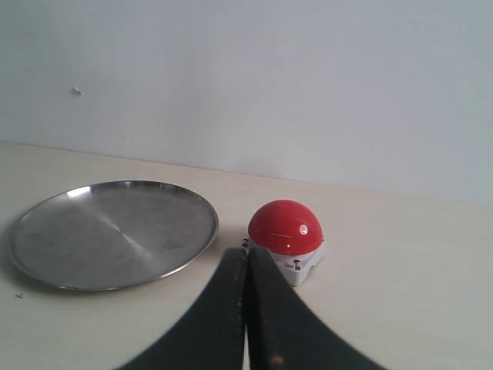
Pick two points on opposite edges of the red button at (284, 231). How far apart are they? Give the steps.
True span ≈ 9.6 cm
Opposite edges: (261, 207), (316, 263)
Span in pixels = √((316 − 261)² + (263 − 207)²) = 78 px
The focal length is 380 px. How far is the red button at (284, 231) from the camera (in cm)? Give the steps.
Distance = focal length × true span / span in pixels = 380 × 9.6 / 78 = 46.8 cm
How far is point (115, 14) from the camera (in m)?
0.635
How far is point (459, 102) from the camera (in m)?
0.607
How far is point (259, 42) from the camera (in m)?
0.617
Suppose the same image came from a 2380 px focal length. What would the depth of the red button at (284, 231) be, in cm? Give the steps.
Distance = focal length × true span / span in pixels = 2380 × 9.6 / 78 = 292.9 cm
